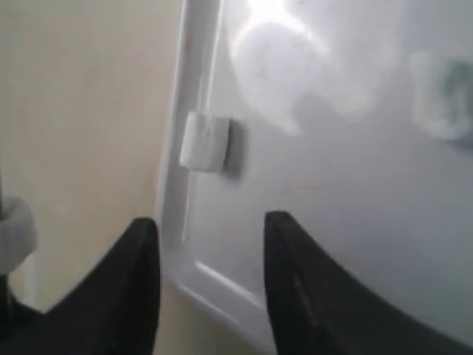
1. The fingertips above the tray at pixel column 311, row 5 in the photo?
no
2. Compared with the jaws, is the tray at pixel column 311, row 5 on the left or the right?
right
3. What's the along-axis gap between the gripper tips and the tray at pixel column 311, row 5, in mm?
93 mm
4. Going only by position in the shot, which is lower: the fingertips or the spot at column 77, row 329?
the spot at column 77, row 329
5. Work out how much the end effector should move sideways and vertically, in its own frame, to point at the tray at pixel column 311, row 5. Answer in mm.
41 mm to the right, then 51 mm up
